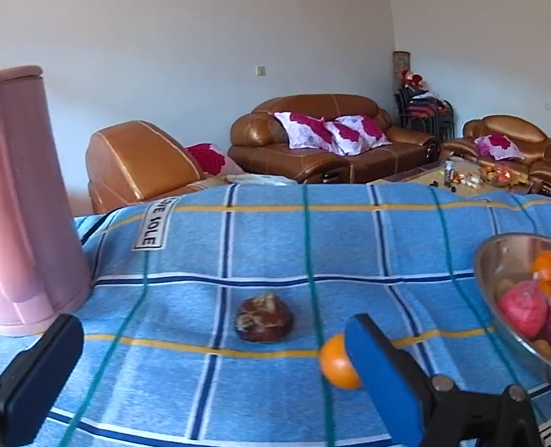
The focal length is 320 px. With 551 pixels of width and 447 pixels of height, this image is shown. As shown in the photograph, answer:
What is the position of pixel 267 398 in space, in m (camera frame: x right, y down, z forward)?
(-0.001, 0.110, 0.177)

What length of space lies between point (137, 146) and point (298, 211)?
103.3 cm

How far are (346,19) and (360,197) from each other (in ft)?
12.53

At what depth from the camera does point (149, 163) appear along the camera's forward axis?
109.8 centimetres

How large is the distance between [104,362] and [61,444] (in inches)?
2.94

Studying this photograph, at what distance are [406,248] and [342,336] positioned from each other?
15.4 centimetres

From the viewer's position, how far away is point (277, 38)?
8.761ft

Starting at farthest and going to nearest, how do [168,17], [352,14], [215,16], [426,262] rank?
[352,14] > [215,16] > [168,17] > [426,262]

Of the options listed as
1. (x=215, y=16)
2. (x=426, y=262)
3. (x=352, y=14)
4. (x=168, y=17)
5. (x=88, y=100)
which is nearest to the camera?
(x=426, y=262)

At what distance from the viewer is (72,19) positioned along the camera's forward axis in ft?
5.04

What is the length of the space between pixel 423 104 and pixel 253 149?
7.994 ft

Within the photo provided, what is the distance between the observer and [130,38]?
1868 mm

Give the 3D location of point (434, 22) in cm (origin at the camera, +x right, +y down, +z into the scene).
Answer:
(237.1, -271.2, 330.2)

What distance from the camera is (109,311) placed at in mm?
246

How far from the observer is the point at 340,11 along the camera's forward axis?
307.9cm

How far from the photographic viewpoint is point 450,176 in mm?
1651

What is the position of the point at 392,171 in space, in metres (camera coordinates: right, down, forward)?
(1.050, -0.448, 2.636)

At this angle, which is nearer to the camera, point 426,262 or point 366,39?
point 426,262

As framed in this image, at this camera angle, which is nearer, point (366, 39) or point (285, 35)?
point (285, 35)

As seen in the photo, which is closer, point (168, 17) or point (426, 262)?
point (426, 262)

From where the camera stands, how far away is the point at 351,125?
110.10 inches

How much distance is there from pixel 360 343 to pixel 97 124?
237.4 cm

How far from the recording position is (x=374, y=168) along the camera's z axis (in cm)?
242.3
